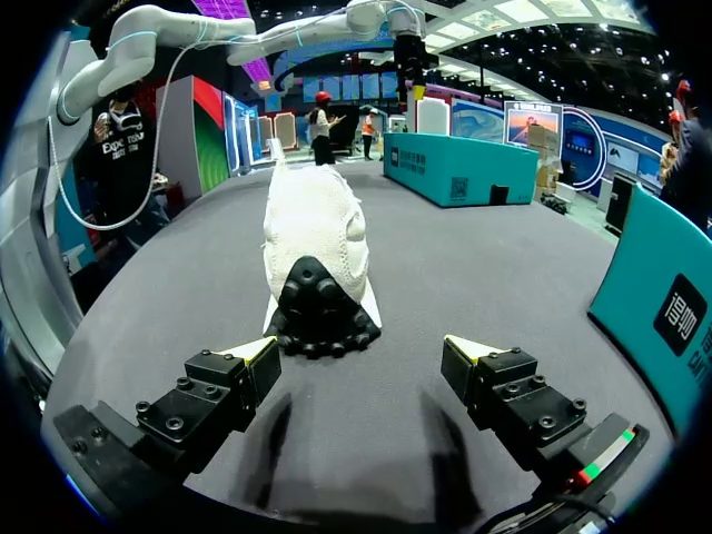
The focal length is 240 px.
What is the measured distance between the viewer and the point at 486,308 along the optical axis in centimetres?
19.1

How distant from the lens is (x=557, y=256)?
0.263 meters

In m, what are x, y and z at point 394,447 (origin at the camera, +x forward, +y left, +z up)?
(0.097, -0.018, -0.105)

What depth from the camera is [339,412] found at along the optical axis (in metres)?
0.118

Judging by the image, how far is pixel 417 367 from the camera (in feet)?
0.478

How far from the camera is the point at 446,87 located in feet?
18.381

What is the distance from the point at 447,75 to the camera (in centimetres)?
537.4

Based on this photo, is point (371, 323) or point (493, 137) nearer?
point (371, 323)

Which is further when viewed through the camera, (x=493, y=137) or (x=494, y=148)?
(x=493, y=137)

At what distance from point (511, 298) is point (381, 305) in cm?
13.3

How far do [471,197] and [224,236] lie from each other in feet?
1.536

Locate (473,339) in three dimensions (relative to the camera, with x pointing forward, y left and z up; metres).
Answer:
(0.162, -0.088, -0.066)

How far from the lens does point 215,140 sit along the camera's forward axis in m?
4.044

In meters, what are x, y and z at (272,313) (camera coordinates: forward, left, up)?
(0.173, 0.070, -0.045)

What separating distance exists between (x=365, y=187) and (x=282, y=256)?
0.483m

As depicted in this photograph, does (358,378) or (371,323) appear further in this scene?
(371,323)

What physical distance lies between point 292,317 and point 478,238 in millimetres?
286

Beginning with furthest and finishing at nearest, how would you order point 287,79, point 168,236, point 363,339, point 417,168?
point 287,79, point 417,168, point 168,236, point 363,339

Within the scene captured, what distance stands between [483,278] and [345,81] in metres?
7.215

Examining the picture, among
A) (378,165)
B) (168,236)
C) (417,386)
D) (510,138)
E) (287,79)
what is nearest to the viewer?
(417,386)

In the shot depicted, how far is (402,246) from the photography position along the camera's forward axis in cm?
30.1

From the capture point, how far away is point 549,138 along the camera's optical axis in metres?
2.571

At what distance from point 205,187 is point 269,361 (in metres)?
5.226
